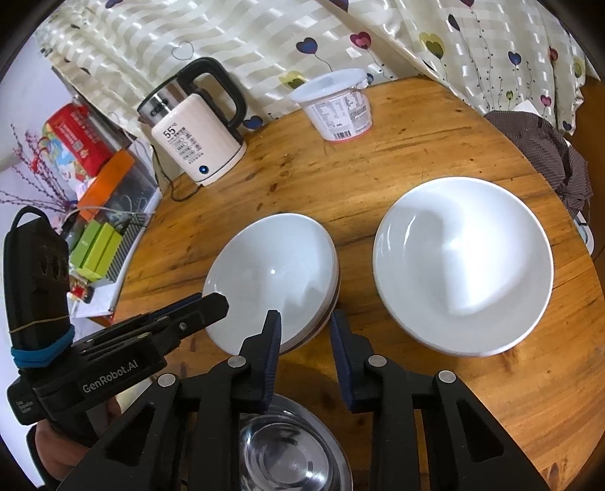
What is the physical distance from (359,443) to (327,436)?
43 millimetres

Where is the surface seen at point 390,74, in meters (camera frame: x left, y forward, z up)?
(-0.212, 0.402, 0.437)

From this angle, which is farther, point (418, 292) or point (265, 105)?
point (265, 105)

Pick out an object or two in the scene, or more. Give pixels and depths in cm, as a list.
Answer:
- steel bowl (291,450): 13.4 cm

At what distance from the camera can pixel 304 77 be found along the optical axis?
0.43 m

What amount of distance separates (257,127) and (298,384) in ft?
1.82

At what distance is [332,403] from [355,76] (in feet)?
1.19

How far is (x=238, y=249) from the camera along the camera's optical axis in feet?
0.63

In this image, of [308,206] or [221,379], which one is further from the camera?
[308,206]

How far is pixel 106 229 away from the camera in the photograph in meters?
0.49

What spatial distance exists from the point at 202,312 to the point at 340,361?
97mm

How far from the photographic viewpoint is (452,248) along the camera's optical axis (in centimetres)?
13.7

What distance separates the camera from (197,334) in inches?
9.53

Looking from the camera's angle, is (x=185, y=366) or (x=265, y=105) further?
(x=265, y=105)

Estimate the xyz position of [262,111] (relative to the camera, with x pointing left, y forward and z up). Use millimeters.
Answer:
(94, 476, 348)

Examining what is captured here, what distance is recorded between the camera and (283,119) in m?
0.47

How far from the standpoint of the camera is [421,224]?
0.443 feet

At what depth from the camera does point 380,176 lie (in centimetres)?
24.1
